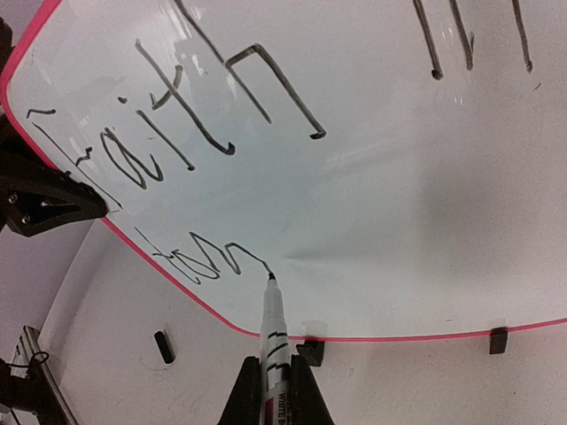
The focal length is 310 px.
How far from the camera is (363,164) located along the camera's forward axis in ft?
0.330

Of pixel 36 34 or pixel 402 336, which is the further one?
pixel 402 336

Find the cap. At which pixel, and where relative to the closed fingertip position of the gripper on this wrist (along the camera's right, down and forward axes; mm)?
(161, 345), offset (-141, 108, 237)

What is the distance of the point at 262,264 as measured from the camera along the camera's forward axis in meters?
0.166

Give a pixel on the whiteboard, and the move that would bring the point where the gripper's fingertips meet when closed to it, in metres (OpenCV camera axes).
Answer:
(381, 177), offset (0.035, -0.064, 0.009)

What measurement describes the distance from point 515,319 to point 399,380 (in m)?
0.104

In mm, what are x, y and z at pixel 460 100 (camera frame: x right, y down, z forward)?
(53, -33, 74)

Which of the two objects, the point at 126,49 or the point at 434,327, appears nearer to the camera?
the point at 126,49

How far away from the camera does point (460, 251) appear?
123 mm

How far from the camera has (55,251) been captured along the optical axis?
0.555 m

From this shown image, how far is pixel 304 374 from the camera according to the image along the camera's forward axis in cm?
7.7

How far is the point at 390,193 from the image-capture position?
10.8 centimetres

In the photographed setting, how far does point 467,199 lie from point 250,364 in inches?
3.80

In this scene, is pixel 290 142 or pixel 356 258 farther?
pixel 356 258

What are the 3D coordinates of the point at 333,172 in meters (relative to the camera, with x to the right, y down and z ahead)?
(0.020, -0.015, 0.106)

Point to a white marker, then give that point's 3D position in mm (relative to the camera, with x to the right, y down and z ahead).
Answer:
[273,332], at (-1, 42, 105)

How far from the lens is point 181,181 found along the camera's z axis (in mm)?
128

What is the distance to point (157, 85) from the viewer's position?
0.303 feet

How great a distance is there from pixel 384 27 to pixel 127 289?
0.473 metres

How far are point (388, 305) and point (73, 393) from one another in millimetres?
507
